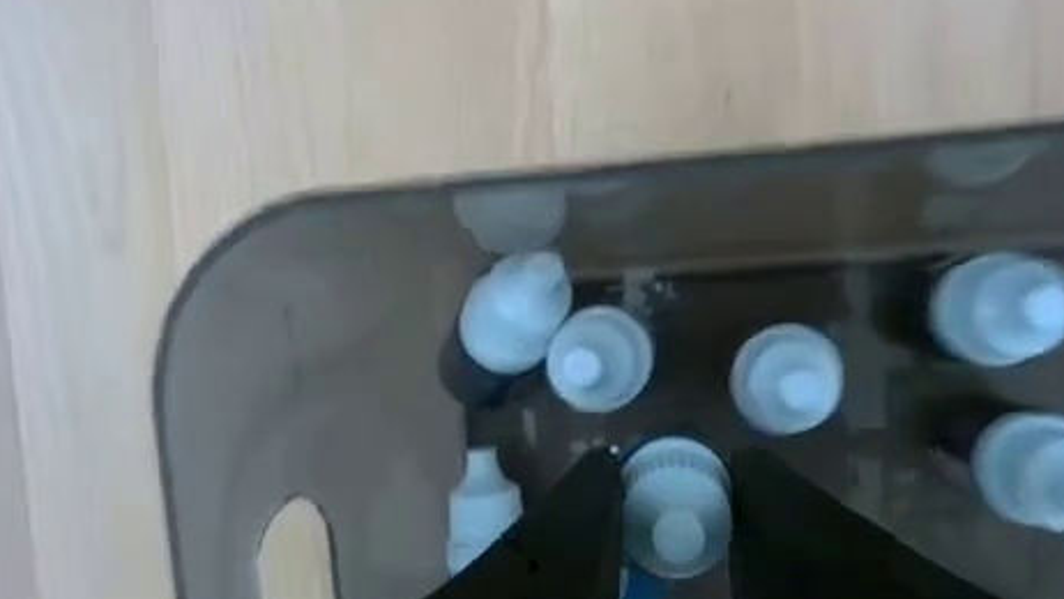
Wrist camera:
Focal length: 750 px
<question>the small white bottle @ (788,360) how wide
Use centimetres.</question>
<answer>It's about 1.7 centimetres across.</answer>
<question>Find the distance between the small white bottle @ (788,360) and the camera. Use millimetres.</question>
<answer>It's 115 millimetres away.</answer>
